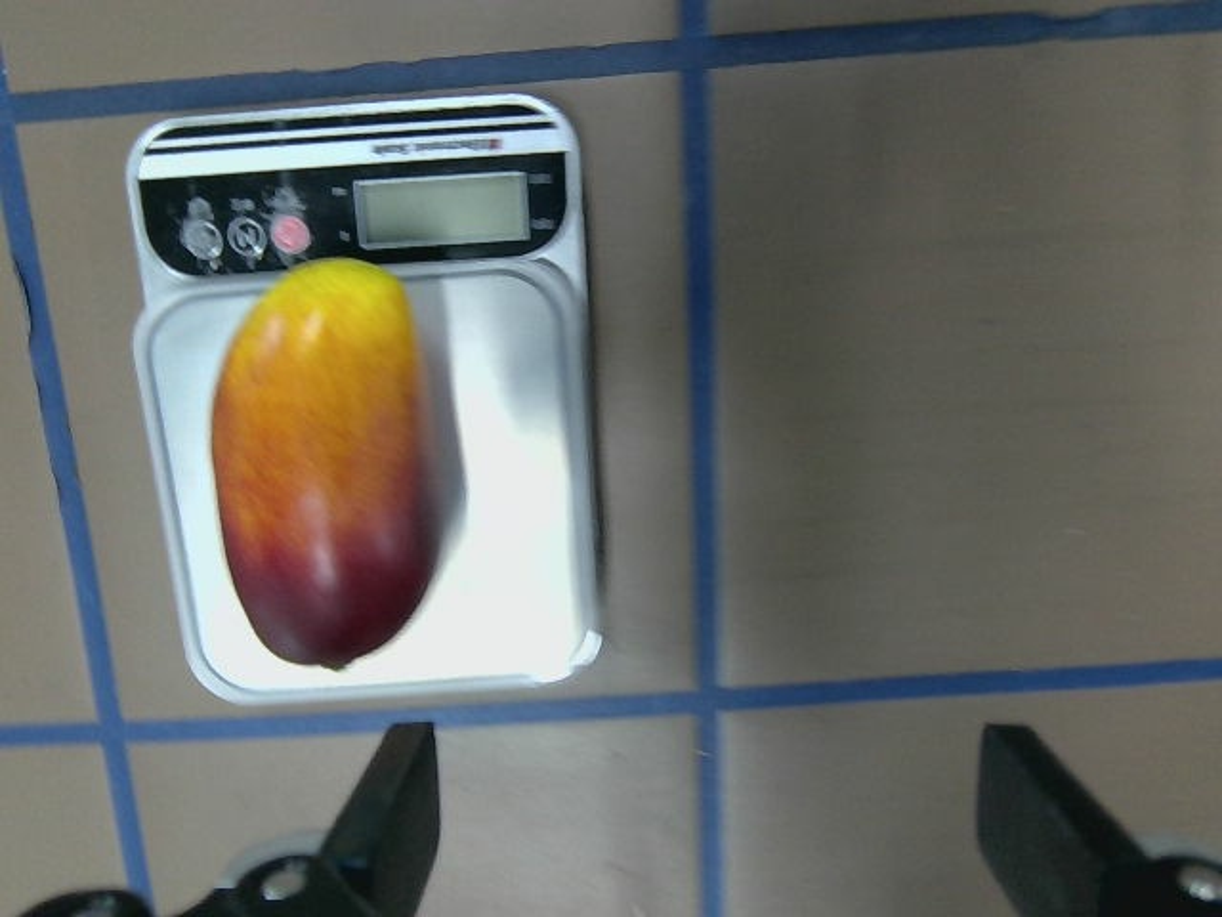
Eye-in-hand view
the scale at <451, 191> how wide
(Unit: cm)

15.3 centimetres.

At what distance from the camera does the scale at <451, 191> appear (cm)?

28.8 centimetres.

